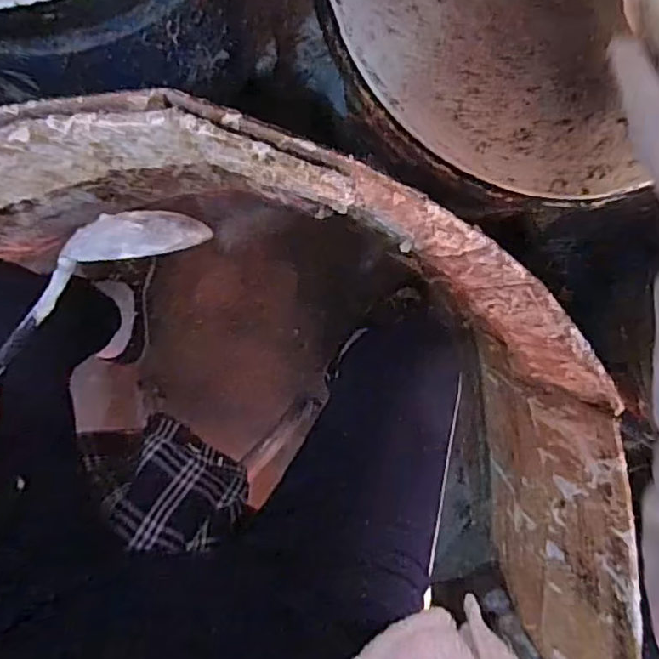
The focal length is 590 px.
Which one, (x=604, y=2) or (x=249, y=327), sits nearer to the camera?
(x=604, y=2)

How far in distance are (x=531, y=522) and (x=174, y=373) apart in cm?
65.6

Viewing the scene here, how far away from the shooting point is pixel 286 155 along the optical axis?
1.671 ft

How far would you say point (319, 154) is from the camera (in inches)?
20.28

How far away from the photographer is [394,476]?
580 millimetres

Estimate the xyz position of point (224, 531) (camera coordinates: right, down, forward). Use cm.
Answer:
(-9.5, 19.1, 62.8)

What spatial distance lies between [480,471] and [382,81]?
2.903ft

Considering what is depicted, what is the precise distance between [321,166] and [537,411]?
1.398ft

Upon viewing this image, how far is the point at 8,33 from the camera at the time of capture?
0.488m

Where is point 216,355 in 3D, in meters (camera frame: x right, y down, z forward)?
(-0.197, 0.038, 1.138)

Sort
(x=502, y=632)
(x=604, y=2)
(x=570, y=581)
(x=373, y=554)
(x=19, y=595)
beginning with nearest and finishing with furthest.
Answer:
(x=604, y=2), (x=19, y=595), (x=373, y=554), (x=570, y=581), (x=502, y=632)

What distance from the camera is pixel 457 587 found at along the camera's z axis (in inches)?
44.92

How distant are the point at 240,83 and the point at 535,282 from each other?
597 millimetres

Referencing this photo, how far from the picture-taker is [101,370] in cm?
111.1

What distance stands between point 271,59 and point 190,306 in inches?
18.06

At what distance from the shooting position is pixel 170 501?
0.618 metres

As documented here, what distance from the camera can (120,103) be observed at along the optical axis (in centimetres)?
50.8

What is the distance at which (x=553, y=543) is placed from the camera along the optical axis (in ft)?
2.481

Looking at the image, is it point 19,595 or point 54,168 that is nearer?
point 19,595

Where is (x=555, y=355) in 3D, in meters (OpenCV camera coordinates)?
(0.244, 0.026, 0.609)

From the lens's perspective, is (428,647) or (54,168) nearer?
(428,647)

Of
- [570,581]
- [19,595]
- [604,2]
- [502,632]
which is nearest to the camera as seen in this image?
[604,2]

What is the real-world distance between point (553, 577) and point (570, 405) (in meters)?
0.250
